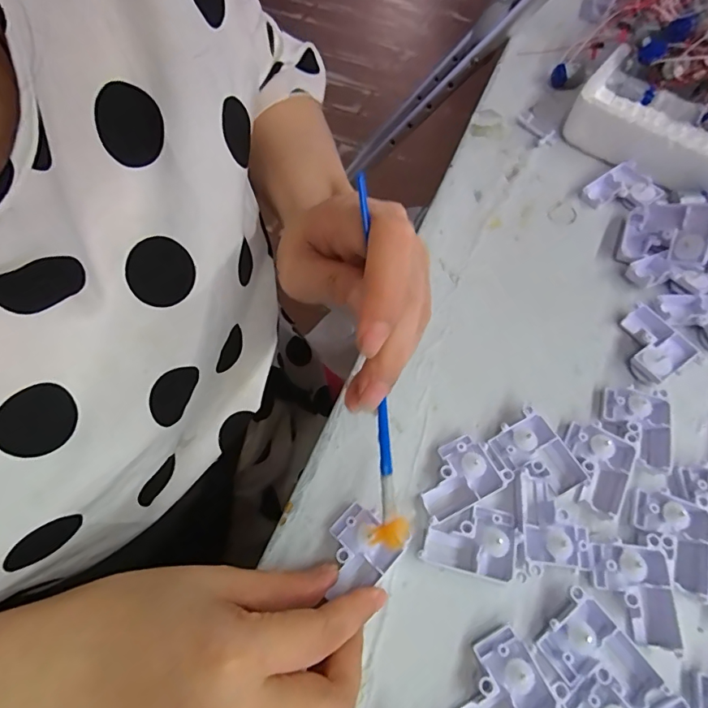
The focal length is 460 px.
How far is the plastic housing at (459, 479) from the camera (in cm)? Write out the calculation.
Edge pixels: (423, 506), (503, 465)
Real size ~ 5.0 cm
Apparent size = sqrt((503 - 423)**2 + (506 - 465)**2) = 90 px
Depth = focal length * real size / apparent size = 460 * 5.0 / 90 = 25.6 cm
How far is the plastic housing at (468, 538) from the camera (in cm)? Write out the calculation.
Edge pixels: (426, 531), (516, 553)
Real size ~ 4.8 cm
Apparent size = sqrt((516 - 426)**2 + (553 - 531)**2) = 93 px
Depth = focal length * real size / apparent size = 460 * 4.8 / 93 = 23.7 cm
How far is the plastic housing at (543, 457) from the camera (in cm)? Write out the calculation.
Edge pixels: (505, 426), (564, 493)
Real size ~ 5.0 cm
Apparent size = sqrt((564 - 505)**2 + (493 - 426)**2) = 89 px
Depth = focal length * real size / apparent size = 460 * 5.0 / 89 = 25.8 cm
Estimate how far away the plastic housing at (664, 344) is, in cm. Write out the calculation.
Edge pixels: (622, 318), (676, 372)
Real size ~ 5.0 cm
Apparent size = sqrt((676 - 622)**2 + (372 - 318)**2) = 76 px
Depth = focal length * real size / apparent size = 460 * 5.0 / 76 = 30.3 cm
